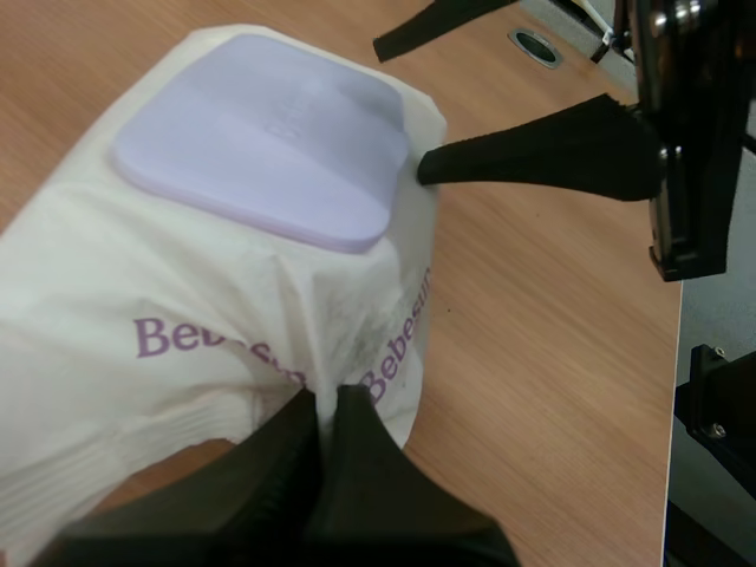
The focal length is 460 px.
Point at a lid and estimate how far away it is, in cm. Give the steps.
Pixel: (272, 136)
Edges: (153, 96), (397, 176)
Size in the image = sqrt((397 - 153)^2 + (176 - 96)^2) = 257 px
True size ≈ 7.7 cm
Distance = focal length * true size / size in the image = 460 * 7.7 / 257 = 13.8 cm
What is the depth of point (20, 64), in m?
0.20
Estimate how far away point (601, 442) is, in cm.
22.7
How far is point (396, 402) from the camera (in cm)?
14.8
